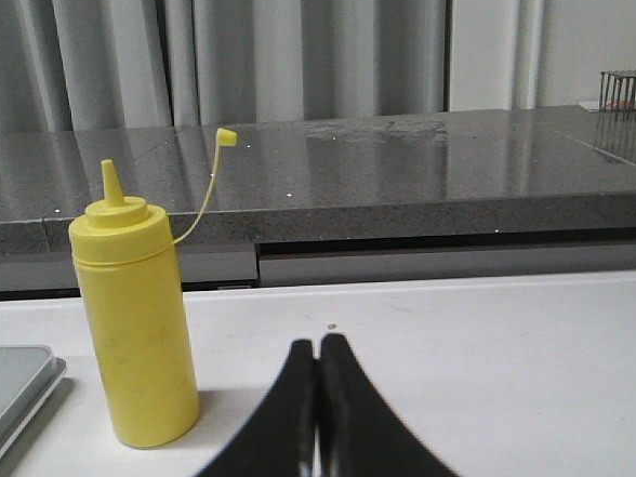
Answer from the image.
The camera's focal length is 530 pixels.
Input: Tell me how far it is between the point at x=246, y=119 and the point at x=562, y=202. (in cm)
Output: ~79.7 centimeters
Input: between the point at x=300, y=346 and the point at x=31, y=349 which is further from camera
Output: The point at x=31, y=349.
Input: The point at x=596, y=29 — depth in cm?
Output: Estimated at 106.7 centimeters.
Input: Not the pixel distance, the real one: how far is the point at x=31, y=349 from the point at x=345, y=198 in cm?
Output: 33.5 centimeters
